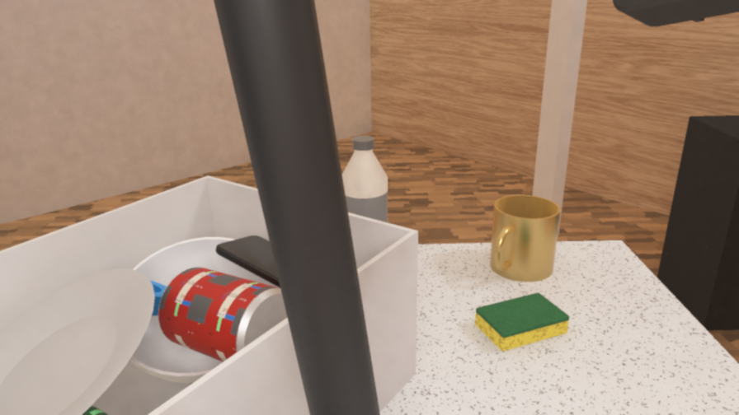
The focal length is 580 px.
distance from camera to the can at (218,311) in mm? A rough figure will do. Roughly 477mm.
how far between the mug at (524,237) and the can at (218,311)
Report lengths in mm. A rough figure will do. Roughly 446mm.
What distance separates point (265,372) from the camera in mm? A rough figure will do. Roughly 403mm.
